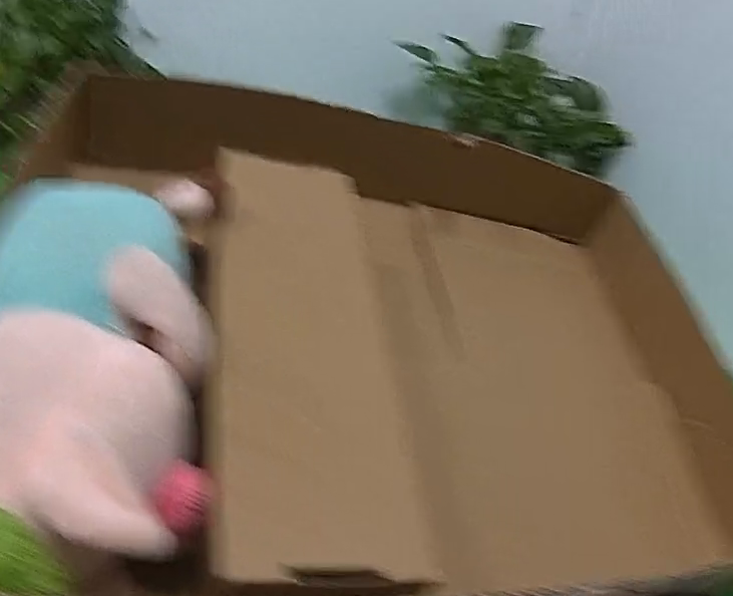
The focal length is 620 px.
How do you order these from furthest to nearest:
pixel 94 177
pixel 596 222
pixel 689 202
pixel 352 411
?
pixel 689 202
pixel 596 222
pixel 94 177
pixel 352 411

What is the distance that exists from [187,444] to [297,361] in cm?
6.7

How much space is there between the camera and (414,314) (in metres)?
0.426

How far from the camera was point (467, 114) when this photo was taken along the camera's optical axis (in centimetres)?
120.2

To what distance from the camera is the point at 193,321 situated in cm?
24.5

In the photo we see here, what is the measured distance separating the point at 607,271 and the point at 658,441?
188 millimetres

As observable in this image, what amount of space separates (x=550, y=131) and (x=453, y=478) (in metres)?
0.985

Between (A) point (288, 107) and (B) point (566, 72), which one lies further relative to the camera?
(B) point (566, 72)

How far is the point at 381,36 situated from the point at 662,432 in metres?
1.148

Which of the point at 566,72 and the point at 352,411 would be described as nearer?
the point at 352,411

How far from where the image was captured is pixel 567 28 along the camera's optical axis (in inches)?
53.20

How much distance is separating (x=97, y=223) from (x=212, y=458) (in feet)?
0.371

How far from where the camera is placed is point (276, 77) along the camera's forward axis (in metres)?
1.316

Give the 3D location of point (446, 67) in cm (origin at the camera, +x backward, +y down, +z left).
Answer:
(-135.7, -54.7, -17.4)

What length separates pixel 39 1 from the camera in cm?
95.8

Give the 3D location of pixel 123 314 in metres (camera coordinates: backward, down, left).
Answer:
(-0.226, 0.003, 0.094)

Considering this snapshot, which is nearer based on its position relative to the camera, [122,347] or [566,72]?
[122,347]

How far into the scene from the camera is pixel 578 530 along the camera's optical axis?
32.8cm

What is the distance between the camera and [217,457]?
0.217 metres

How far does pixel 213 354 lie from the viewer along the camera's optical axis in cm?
25.5

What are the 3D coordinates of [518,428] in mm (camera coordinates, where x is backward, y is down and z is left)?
(-374, 82, -97)

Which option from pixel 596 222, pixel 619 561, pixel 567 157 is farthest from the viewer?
pixel 567 157

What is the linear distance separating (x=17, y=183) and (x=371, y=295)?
8.06 inches
